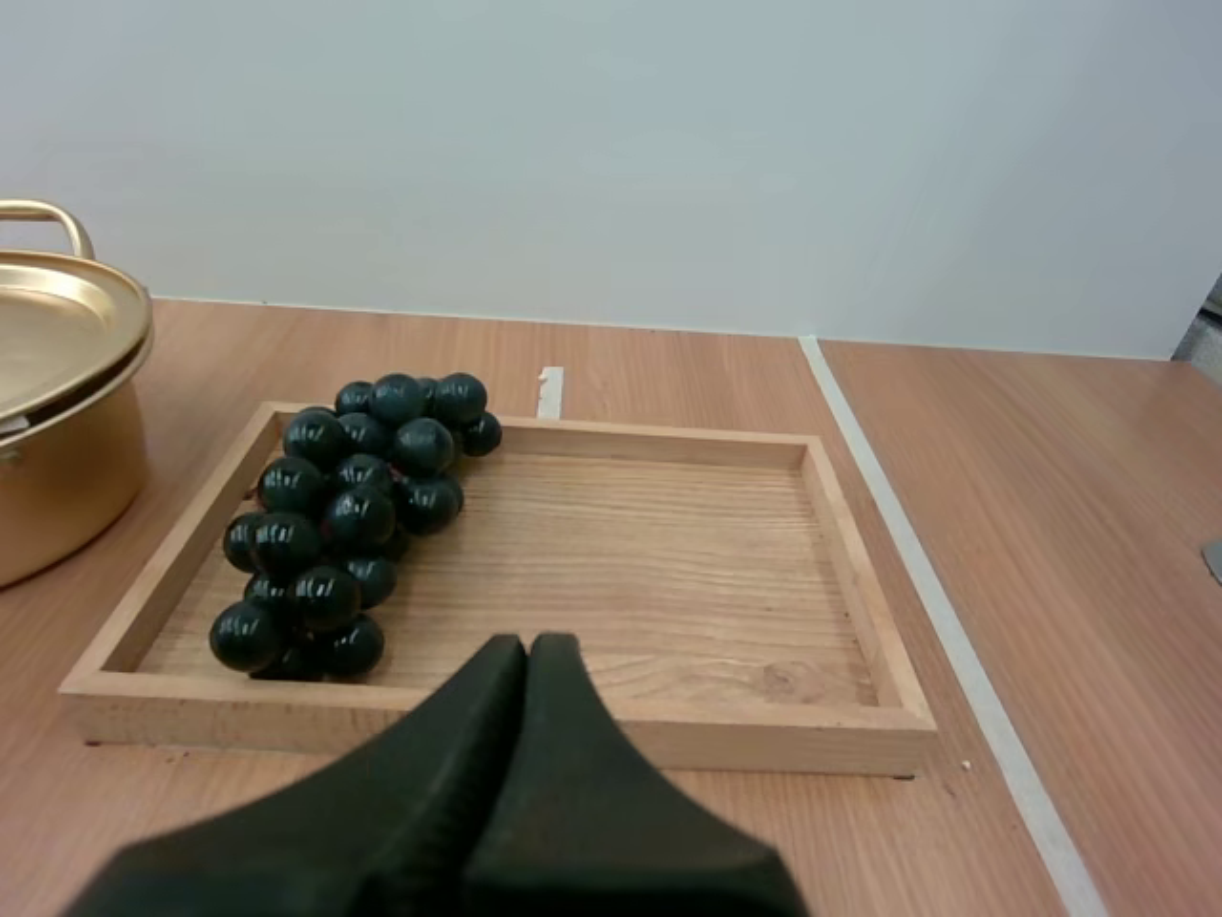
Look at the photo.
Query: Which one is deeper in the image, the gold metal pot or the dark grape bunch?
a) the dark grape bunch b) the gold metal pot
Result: b) the gold metal pot
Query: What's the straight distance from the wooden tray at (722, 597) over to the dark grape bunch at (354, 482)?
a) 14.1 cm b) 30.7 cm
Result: a) 14.1 cm
